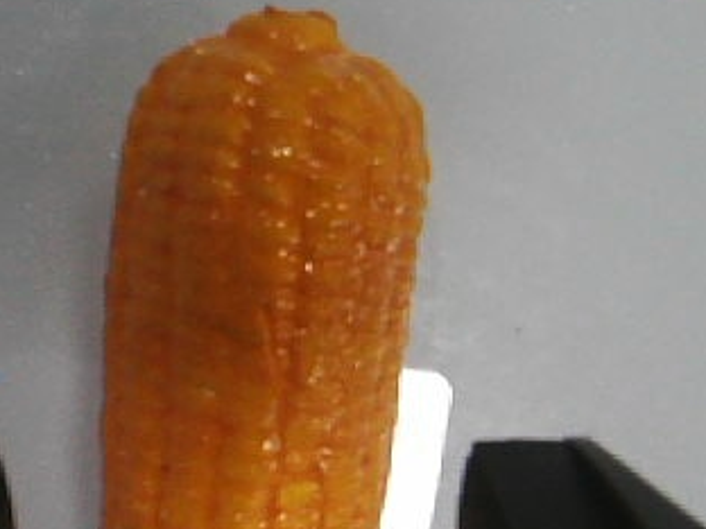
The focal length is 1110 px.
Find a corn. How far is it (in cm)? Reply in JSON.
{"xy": [272, 175], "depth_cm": 15.6}
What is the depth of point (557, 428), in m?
0.21
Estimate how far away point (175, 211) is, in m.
0.16
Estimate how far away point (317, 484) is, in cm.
16.5
